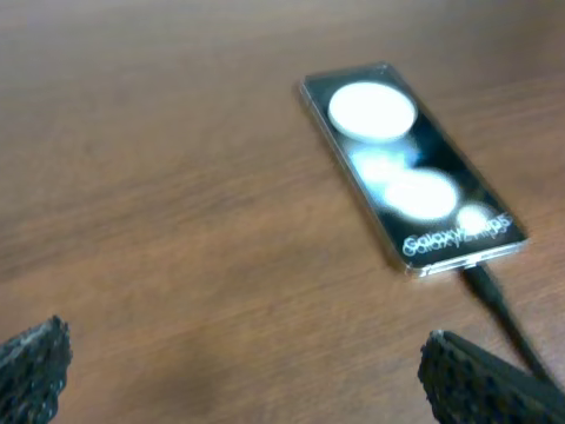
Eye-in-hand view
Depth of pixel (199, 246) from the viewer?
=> 20.0 cm
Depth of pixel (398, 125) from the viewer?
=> 25.6 cm
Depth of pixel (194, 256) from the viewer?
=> 19.7 cm
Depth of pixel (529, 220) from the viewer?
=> 22.0 cm
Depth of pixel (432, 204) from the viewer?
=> 21.9 cm
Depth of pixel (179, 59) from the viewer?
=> 30.9 cm
